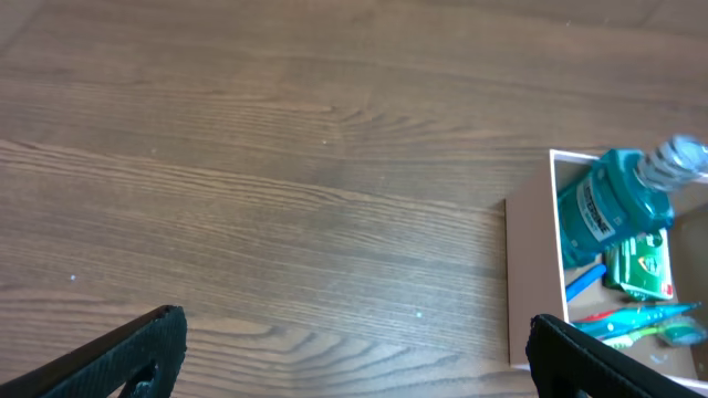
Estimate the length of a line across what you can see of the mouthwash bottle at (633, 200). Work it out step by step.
Real span ≈ 7.1 cm
Edges: (611, 151), (647, 231)
Span in the image = sqrt((647 - 611)^2 + (231 - 151)^2) = 88 px
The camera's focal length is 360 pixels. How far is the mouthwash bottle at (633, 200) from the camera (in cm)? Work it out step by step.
Depth = focal length * real span / span in the image = 360 * 7.1 / 88 = 29.0 cm
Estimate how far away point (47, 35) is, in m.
0.512
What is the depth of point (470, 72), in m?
0.514
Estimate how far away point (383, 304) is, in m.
0.363
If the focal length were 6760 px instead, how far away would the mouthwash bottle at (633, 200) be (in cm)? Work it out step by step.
Depth = focal length * real span / span in the image = 6760 * 7.1 / 88 = 545.4 cm
